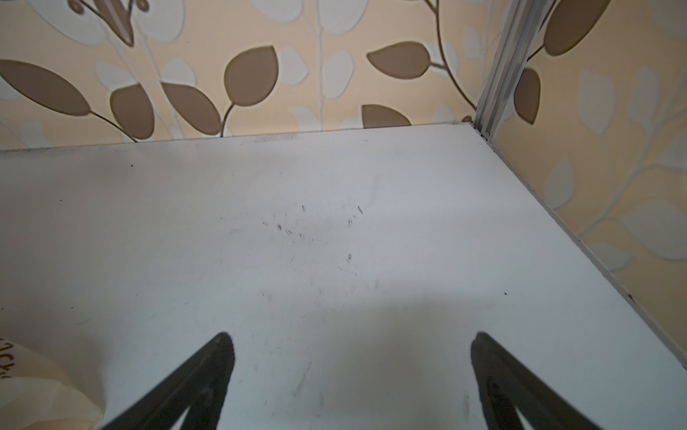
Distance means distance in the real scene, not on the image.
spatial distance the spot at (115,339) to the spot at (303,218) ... 19 cm
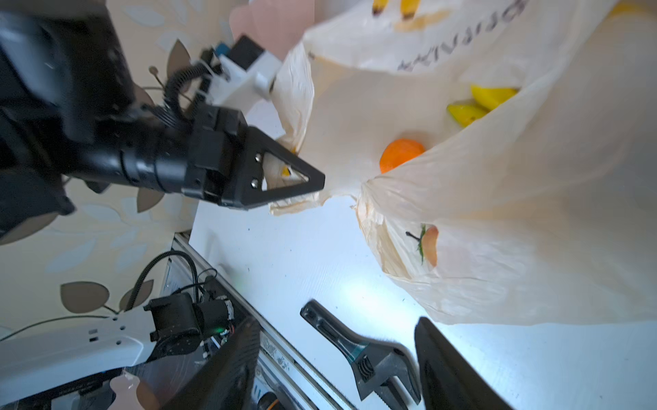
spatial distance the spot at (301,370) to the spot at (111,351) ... 26 cm
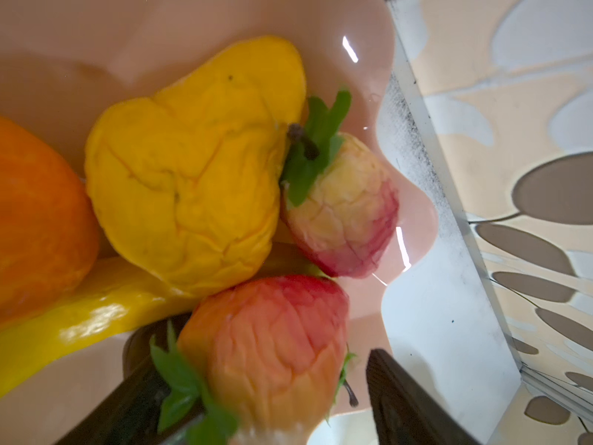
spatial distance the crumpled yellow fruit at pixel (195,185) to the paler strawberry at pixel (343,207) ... 5 cm
